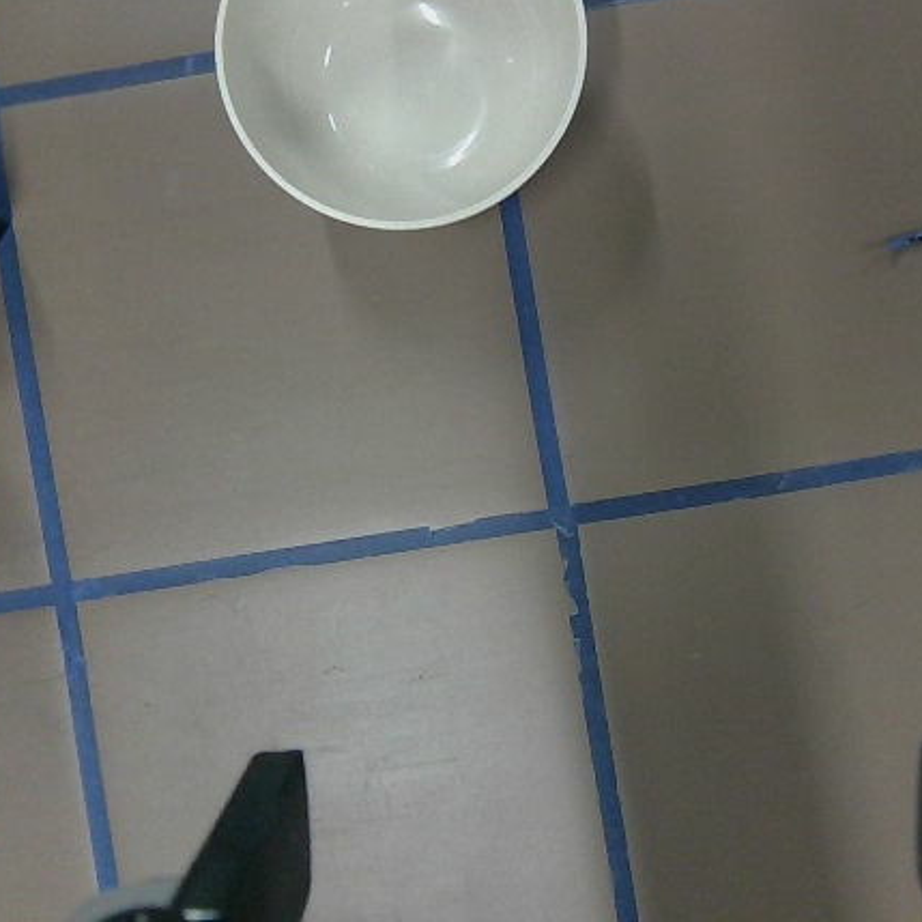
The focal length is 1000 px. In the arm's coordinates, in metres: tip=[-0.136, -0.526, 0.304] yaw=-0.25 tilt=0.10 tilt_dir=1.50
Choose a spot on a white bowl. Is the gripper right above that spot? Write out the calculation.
White bowl: pixel (402, 52)
Spot straight below the gripper: (571, 518)
Gap right in the picture ≈ -0.073 m
Gap up in the picture ≈ 0.219 m
Picture right, in the arm's axes = (cos(yaw), sin(yaw)) = (cos(-0.25), sin(-0.25)) = (0.969, -0.247)
Picture up, in the arm's axes = (-sin(yaw), cos(yaw)) = (0.247, 0.969)
Move = gap right * picture right + gap up * picture up = -0.073 * (0.969, -0.247) + 0.219 * (0.247, 0.969) = (-0.017, 0.230) m
Target = tip + move = (-0.136, -0.526) + (-0.017, 0.230) = (-0.153, -0.296) m
Distance to move = sqrt((-0.017)^2 + 0.230^2) = 0.231 m
Lined up (within 0.02 m)? 0.231 >= 0.02, so no
